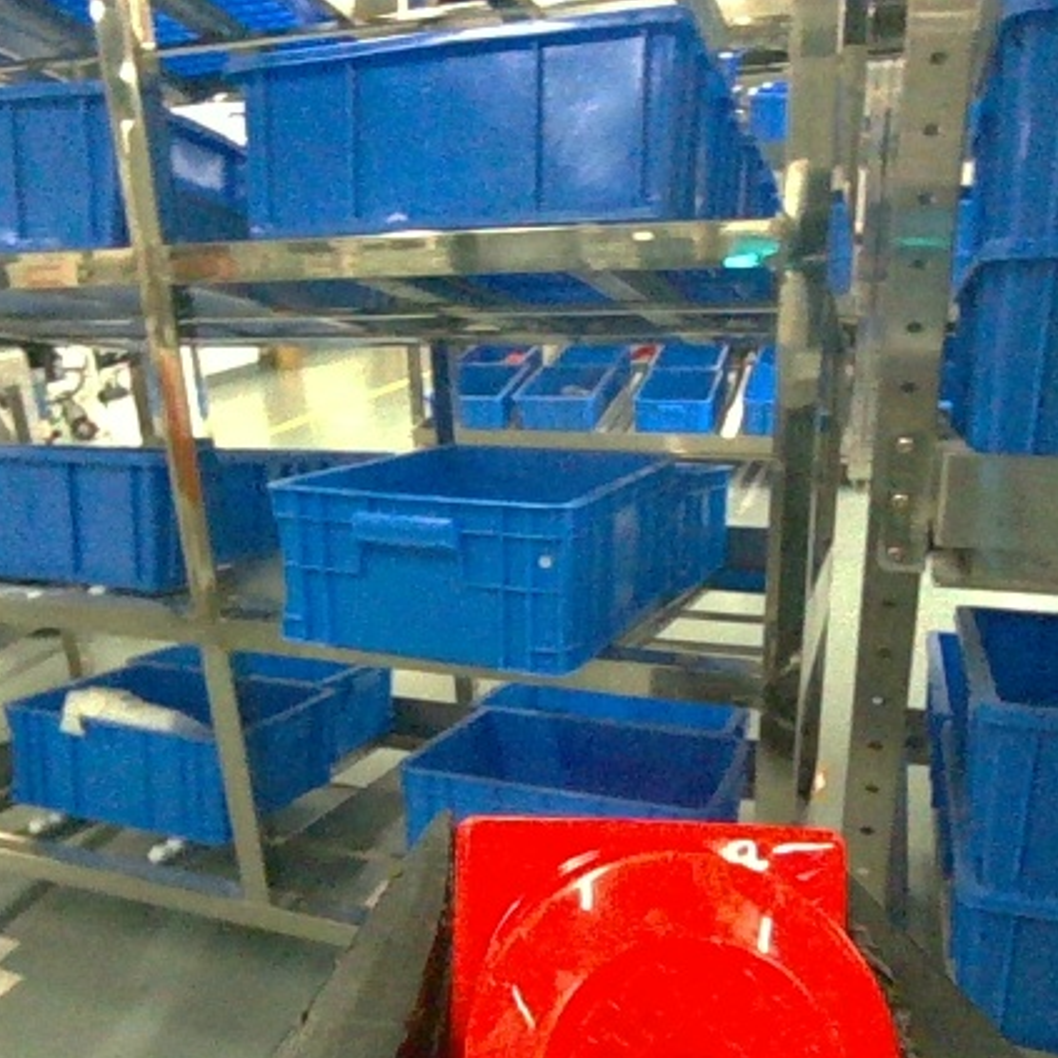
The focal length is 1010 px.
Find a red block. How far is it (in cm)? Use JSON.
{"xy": [671, 1016], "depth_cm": 6.5}
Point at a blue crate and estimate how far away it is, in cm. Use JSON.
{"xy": [521, 546], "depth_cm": 91.6}
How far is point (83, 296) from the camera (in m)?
1.189
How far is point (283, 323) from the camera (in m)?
1.441
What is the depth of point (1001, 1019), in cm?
94.7
